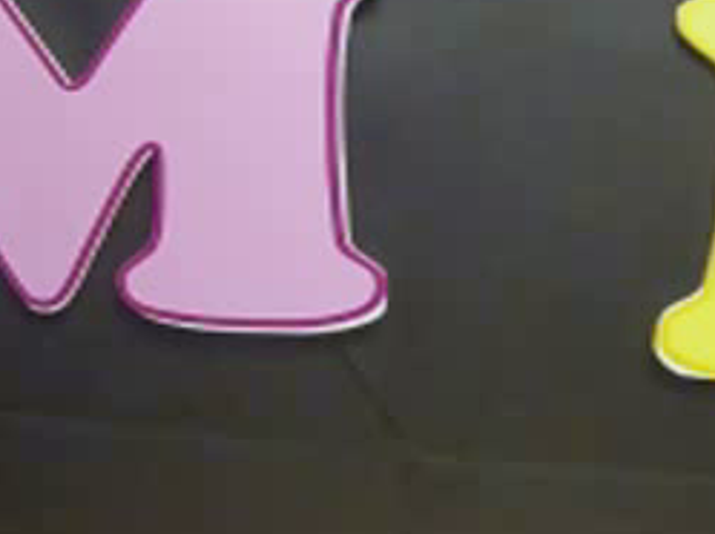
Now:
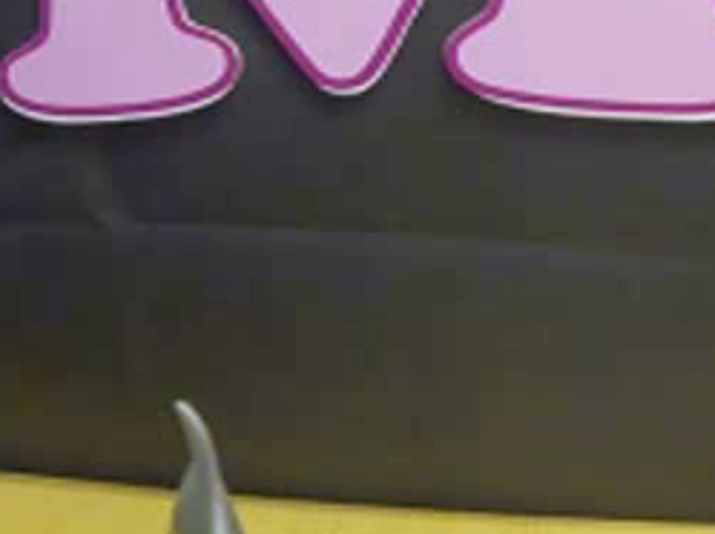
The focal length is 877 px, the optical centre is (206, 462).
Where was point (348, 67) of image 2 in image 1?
[48, 291]
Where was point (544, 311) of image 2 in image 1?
[216, 480]
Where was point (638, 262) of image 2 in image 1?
[293, 439]
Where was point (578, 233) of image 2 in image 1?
[237, 416]
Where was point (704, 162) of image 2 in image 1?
[326, 364]
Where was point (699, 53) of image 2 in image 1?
[316, 274]
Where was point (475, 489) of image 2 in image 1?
out of view
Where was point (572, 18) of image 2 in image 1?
[215, 248]
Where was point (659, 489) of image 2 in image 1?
out of view
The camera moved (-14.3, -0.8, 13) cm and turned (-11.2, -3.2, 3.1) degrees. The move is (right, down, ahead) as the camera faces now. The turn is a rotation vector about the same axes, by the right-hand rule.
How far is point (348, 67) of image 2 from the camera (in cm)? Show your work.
Match in image 1: (48, 291)
Lens distortion: too large to triangulate
Depth by eye ≈ 36.4 cm
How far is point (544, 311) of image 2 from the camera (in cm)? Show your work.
Match in image 1: (216, 480)
Lens distortion: too large to triangulate
Depth by eye ≈ 43.0 cm
